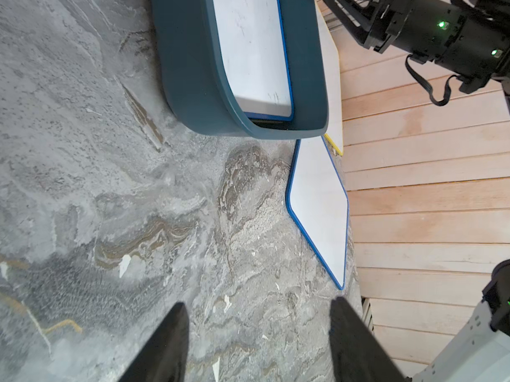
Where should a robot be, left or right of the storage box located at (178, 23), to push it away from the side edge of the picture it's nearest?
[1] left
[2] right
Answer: 1
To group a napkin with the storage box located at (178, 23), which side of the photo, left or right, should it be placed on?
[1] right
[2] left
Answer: 2
